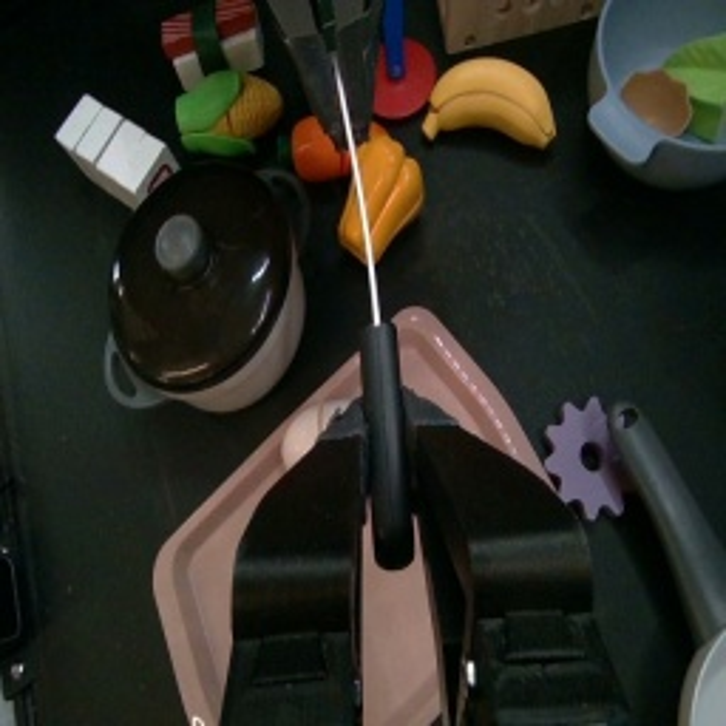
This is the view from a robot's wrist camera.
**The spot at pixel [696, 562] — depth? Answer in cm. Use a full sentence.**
The spot at pixel [696, 562] lies at roughly 22.4 centimeters from the camera.

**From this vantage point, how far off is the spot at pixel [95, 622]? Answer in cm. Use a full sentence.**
The spot at pixel [95, 622] lies at roughly 28.1 centimeters from the camera.

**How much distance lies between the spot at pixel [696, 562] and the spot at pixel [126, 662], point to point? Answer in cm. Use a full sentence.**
As the crow flies, the spot at pixel [696, 562] to the spot at pixel [126, 662] is 32.6 centimeters.

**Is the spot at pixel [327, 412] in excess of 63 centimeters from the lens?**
Nope

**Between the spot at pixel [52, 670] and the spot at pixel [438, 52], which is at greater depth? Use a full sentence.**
Of the spot at pixel [52, 670] and the spot at pixel [438, 52], the more distant from the viewpoint is the spot at pixel [438, 52].

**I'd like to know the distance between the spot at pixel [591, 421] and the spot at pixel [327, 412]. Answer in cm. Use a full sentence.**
The real-world distance between the spot at pixel [591, 421] and the spot at pixel [327, 412] is approximately 16.3 centimeters.

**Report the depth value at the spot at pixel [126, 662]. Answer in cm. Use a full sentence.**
Relative to the camera, the spot at pixel [126, 662] sits at a depth of 27.2 centimeters.

